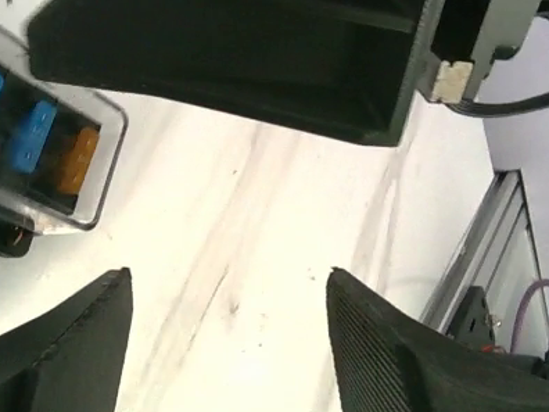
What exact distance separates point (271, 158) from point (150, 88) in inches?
6.35

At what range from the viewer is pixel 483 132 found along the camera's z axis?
1.789 feet

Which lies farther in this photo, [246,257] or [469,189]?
[469,189]

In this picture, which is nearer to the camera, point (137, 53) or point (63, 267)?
point (137, 53)

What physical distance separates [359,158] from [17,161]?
24.6 centimetres

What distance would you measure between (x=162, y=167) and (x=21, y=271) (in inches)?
2.81

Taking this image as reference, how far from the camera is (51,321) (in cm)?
9.7

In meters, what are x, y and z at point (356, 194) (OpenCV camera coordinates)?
(0.050, -0.007, 0.342)

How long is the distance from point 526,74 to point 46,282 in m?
0.52

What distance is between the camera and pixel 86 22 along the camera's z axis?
107 mm

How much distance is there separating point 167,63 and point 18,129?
48 millimetres

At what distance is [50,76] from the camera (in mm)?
113

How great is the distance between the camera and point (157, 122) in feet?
0.70

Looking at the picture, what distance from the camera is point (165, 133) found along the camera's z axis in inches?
8.57

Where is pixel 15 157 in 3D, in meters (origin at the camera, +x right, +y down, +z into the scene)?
(-0.065, -0.012, 0.130)

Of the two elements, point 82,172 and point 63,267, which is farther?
point 63,267

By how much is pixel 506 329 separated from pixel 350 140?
49.4cm

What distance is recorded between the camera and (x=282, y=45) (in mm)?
114

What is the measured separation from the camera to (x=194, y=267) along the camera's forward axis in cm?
22.7

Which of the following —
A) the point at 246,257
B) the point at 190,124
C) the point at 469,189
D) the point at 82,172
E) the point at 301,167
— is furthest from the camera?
the point at 469,189

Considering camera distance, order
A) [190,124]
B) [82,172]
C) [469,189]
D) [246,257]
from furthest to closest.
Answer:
[469,189] > [246,257] > [190,124] > [82,172]

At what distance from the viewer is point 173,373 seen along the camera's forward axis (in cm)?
21.5

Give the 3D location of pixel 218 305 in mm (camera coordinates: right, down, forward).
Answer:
(-25, 44, 237)
